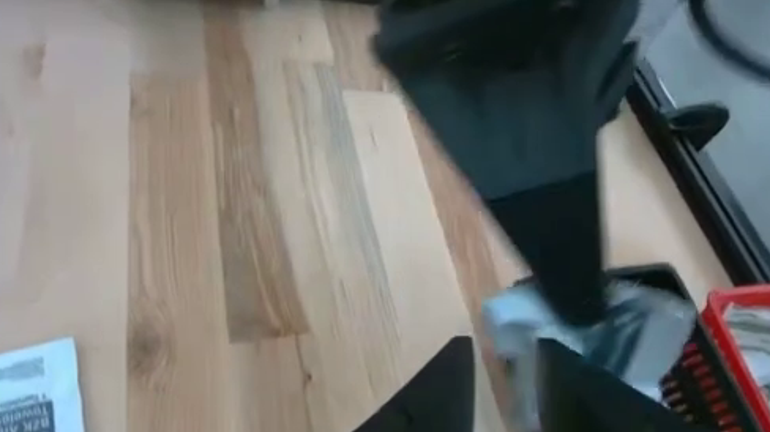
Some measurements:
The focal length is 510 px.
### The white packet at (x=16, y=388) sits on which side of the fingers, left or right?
left

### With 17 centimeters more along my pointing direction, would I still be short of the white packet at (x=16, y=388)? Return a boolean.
false

